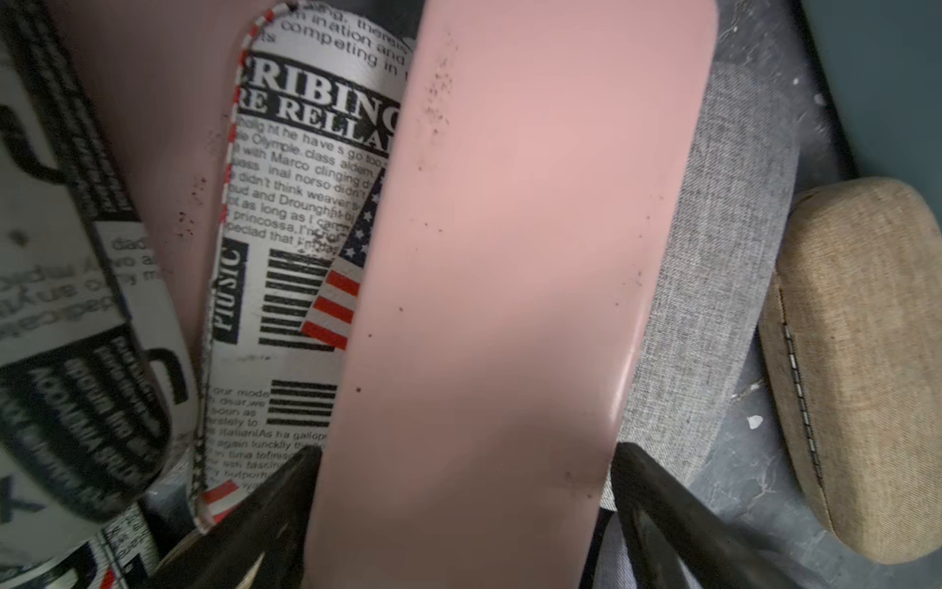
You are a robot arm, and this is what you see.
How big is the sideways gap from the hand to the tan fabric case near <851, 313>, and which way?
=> That's 13.8 cm right.
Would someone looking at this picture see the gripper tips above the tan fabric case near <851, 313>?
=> No.
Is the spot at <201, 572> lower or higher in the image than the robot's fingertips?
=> The spot at <201, 572> is lower in the image.
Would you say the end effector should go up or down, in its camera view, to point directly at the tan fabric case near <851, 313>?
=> Move up in the image.
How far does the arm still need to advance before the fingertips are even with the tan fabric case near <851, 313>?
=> 3.9 cm in the pointing direction.
